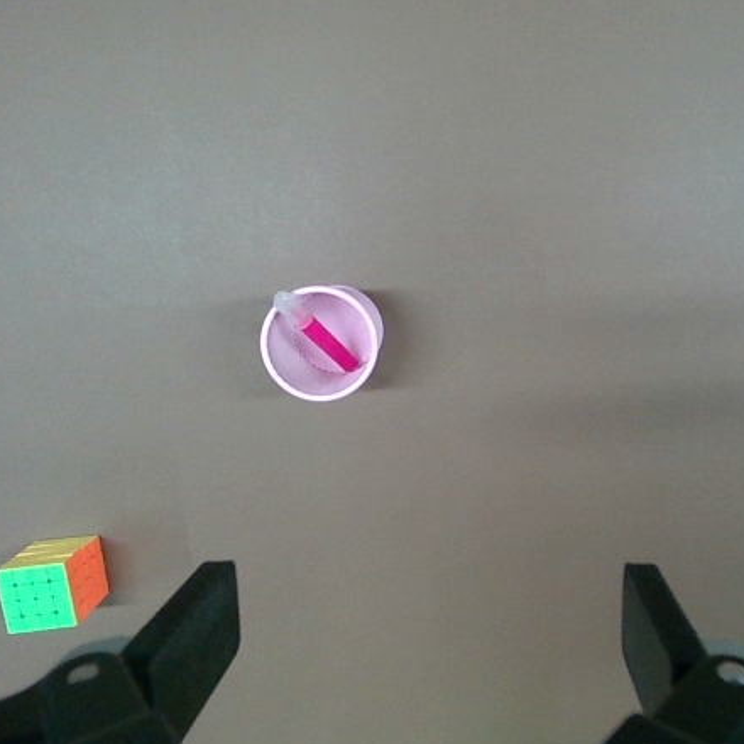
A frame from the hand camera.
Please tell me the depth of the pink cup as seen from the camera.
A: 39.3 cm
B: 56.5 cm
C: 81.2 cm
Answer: B: 56.5 cm
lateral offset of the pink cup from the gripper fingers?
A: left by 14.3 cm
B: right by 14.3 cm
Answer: A: left by 14.3 cm
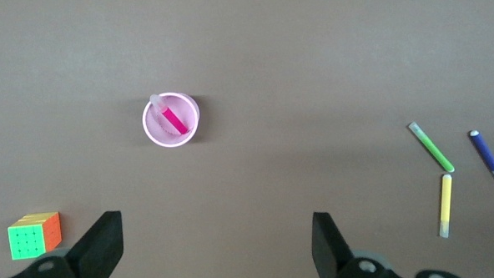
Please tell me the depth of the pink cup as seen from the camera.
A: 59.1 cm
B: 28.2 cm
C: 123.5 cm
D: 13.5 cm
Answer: A: 59.1 cm
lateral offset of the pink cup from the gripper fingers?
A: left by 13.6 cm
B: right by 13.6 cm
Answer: A: left by 13.6 cm
